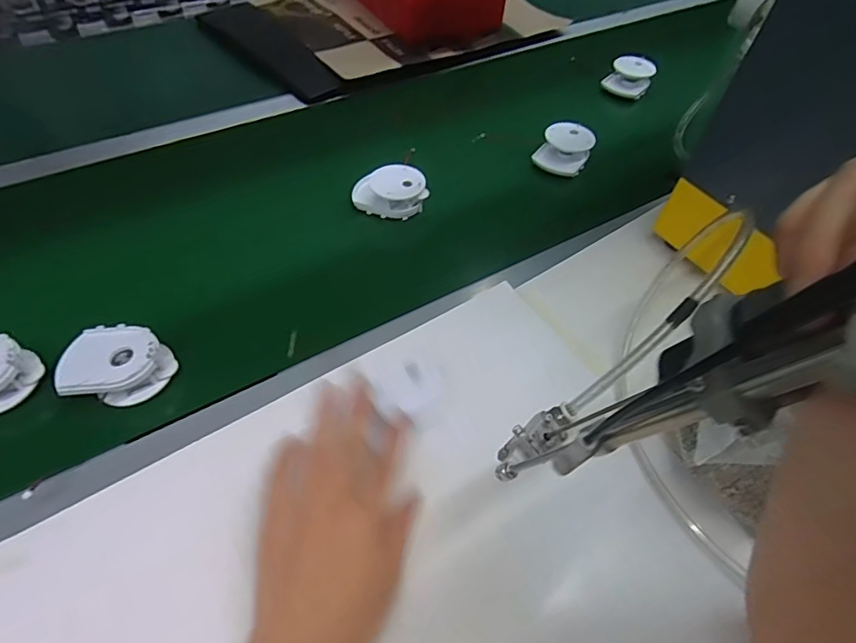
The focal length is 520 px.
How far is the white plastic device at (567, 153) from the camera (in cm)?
68.7
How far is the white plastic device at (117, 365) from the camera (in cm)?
44.2
